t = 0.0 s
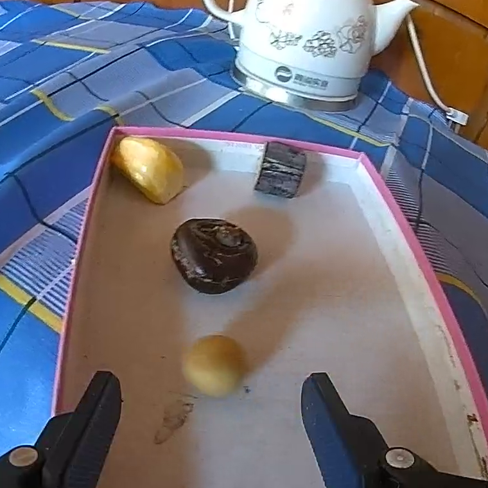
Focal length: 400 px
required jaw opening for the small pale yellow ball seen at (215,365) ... 26 millimeters
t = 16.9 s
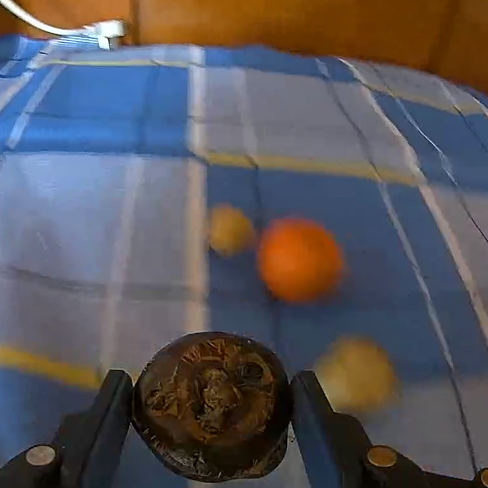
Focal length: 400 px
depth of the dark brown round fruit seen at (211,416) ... 101 millimeters
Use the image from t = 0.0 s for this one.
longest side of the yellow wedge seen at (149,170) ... 53 millimeters
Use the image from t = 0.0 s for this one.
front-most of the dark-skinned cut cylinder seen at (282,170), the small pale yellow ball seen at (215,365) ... the small pale yellow ball
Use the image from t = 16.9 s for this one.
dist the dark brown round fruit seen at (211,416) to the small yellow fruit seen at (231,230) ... 116 millimeters
